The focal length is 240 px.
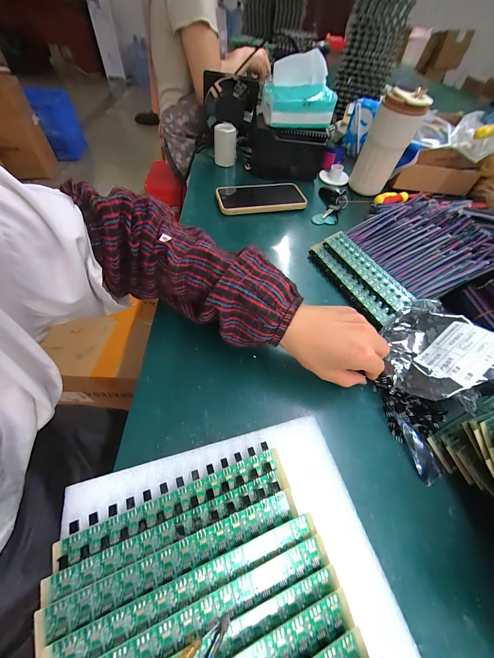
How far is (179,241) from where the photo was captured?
0.251 m

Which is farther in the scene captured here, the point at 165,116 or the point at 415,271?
the point at 165,116

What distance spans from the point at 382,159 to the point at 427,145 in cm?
11.6

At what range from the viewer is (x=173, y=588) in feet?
0.487

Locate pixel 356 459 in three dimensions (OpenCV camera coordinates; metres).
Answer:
(0.104, 0.124, 0.231)

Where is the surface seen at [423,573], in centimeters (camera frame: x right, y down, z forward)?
(13.6, 18.8, 18.7)

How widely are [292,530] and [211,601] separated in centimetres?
6.2

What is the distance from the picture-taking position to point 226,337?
9.81 inches

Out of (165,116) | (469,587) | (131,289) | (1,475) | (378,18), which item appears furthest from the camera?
(165,116)

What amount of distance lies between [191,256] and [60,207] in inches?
4.40

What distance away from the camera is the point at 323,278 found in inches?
14.99

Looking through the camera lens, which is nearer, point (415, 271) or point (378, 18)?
point (415, 271)

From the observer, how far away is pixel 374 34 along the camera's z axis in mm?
670

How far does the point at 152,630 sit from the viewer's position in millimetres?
138

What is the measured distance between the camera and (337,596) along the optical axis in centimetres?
15.0

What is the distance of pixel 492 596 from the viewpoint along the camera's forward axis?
18.1 cm

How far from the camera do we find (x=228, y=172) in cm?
54.0

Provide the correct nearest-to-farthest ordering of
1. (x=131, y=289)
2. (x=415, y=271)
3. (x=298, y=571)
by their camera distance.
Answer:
1. (x=298, y=571)
2. (x=131, y=289)
3. (x=415, y=271)

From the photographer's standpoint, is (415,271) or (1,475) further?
(415,271)

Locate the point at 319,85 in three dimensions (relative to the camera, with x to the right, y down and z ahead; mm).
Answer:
(133, -448, 447)

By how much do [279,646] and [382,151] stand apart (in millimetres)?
645

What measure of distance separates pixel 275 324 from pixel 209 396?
0.102 m

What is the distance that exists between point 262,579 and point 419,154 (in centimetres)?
68.4
